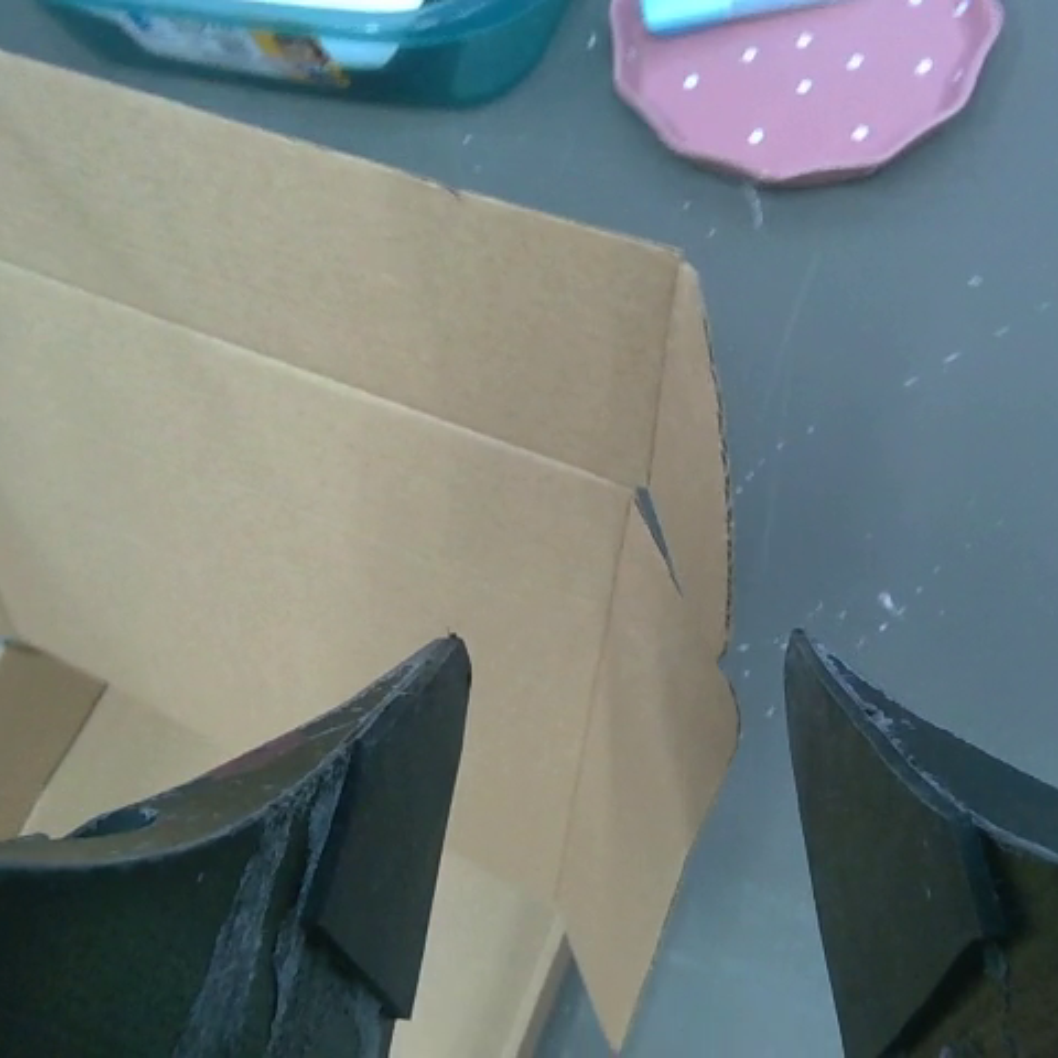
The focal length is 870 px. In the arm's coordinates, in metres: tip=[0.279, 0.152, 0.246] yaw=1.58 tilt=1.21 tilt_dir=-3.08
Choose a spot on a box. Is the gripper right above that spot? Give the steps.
Box: pixel (439, 54)
Where the gripper would land: (651, 693)
Gap right in the picture ≈ -0.120 m
Gap up in the picture ≈ 0.336 m
Picture right, in the arm's axes = (cos(yaw), sin(yaw)) = (cos(1.58), sin(1.58)) = (-0.009, 1.000)
Picture up, in the arm's axes = (-sin(yaw), cos(yaw)) = (-1.000, -0.009)
Move = gap right * picture right + gap up * picture up = -0.120 * (-0.009, 1.000) + 0.336 * (-1.000, -0.009) = (-0.335, -0.123) m
Goal = tip + move = (0.279, 0.152) + (-0.335, -0.123) = (-0.056, 0.029) m
Length of the move = sqrt((-0.335)^2 + (-0.123)^2) = 0.357 m
Lined up (within 0.02 m)? 0.357 >= 0.02, so no
